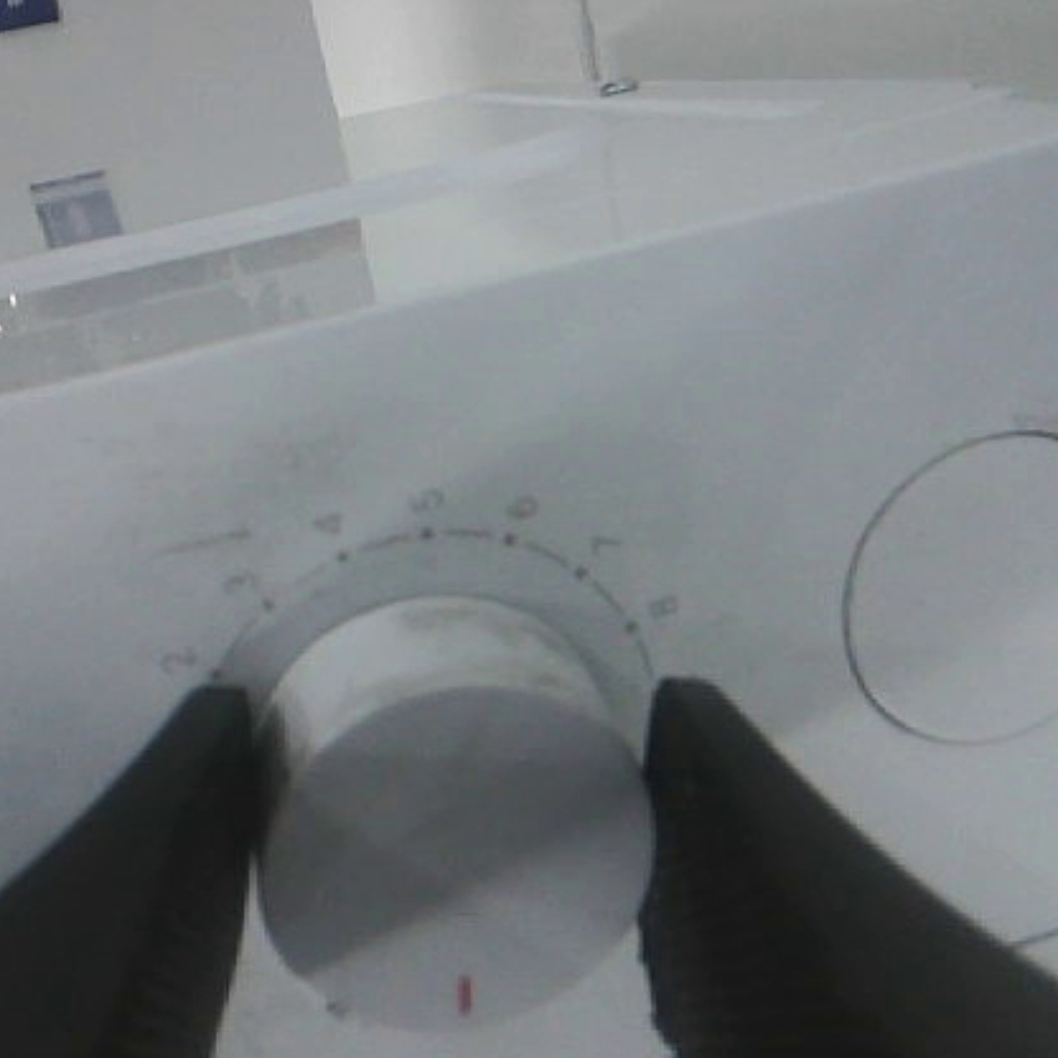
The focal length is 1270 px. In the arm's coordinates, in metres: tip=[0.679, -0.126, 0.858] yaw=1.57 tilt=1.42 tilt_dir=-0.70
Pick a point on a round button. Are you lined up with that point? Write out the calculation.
Round button: pixel (998, 588)
Where the gripper would land if it went straight down: (439, 786)
Error right in the picture ≈ -0.007 m, ignoring height (the point only appears right of the landing spot because of the viewpoint)
Error up in the picture ≈ -0.009 m, ignoring height (the point only appears above the landing spot because of the viewpoint)
Picture right, in the arm's axes = (cos(yaw), sin(yaw)) = (cos(1.57), sin(1.57)) = (0.001, 1.000)
Picture up, in the arm's axes = (-sin(yaw), cos(yaw)) = (-1.000, 0.001)
Move = error right * picture right + error up * picture up = -0.007 * (0.001, 1.000) + (-0.009) * (-1.000, 0.001) = (0.009, -0.007) m
Target = tip + move = (0.679, -0.126) + (0.009, -0.007) = (0.688, -0.133) m
Length of the move = sqrt(0.009^2 + (-0.007)^2) = 0.011 m
Lined up (within 0.02 m)? 0.011 < 0.02, so yes
